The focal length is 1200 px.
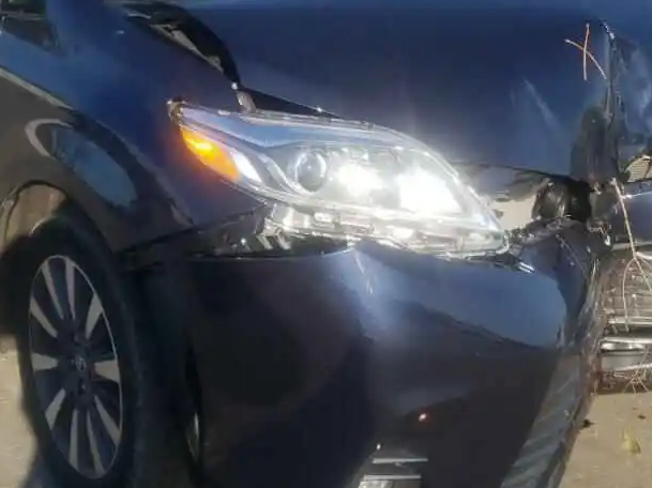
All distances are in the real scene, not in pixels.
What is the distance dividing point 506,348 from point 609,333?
55 centimetres

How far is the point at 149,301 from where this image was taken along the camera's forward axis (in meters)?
2.58

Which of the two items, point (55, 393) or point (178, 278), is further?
point (55, 393)

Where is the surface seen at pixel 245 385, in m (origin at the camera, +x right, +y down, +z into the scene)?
(-0.16, 0.28, 2.45)

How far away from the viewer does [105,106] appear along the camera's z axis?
8.75 ft

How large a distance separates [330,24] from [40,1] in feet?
2.60

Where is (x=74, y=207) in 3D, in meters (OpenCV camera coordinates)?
(-0.59, -0.09, 2.79)

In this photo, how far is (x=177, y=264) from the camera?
98.1 inches

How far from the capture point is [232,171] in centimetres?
244

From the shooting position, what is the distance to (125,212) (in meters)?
2.59

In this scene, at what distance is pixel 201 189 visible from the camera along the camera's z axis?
8.07 ft

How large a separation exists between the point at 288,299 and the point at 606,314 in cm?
82

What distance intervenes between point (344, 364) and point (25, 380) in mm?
1213

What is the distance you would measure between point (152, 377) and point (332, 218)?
1.86ft

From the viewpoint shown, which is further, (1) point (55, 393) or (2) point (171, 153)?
(1) point (55, 393)

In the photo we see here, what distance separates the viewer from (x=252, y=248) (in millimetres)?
2396

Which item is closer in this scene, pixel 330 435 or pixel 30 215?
pixel 330 435

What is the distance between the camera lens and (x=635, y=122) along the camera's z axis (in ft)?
9.25

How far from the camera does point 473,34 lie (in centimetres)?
270

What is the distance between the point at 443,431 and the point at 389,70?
0.77m

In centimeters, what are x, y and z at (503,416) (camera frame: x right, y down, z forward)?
(35, 34, 246)
